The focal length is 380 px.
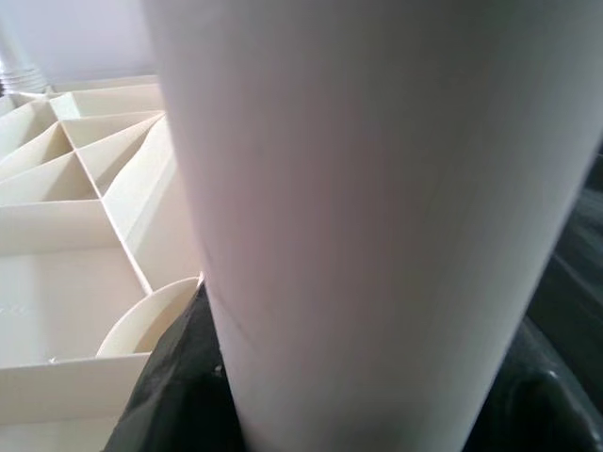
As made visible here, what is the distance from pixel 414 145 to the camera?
42 millimetres

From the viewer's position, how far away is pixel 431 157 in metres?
0.04

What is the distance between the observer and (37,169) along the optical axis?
0.853 feet

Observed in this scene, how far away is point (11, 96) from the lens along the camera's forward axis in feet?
1.47

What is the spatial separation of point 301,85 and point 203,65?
0.01 metres

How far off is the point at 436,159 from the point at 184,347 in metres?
0.05

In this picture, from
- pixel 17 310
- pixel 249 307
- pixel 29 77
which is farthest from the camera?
pixel 29 77

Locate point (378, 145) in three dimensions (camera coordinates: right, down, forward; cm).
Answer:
(0.8, -0.8, 4.2)

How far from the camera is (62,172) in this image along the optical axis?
263 millimetres

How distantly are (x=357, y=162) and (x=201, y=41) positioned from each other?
0.02m

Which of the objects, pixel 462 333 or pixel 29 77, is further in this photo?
pixel 29 77

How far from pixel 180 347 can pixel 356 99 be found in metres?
0.05

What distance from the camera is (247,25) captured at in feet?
0.13

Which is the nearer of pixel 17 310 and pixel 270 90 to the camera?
pixel 270 90

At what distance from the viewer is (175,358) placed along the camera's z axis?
0.200 feet

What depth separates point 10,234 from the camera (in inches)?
8.86

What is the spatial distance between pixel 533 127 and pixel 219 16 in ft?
0.12

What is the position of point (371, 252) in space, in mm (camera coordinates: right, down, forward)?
(9, 4, 48)

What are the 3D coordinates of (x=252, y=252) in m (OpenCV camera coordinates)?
(-0.007, 0.004, 0.053)

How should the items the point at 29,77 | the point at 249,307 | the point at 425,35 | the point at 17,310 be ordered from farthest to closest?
the point at 29,77 > the point at 17,310 > the point at 249,307 > the point at 425,35

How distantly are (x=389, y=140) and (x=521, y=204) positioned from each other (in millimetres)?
20

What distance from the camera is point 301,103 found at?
4.2 cm
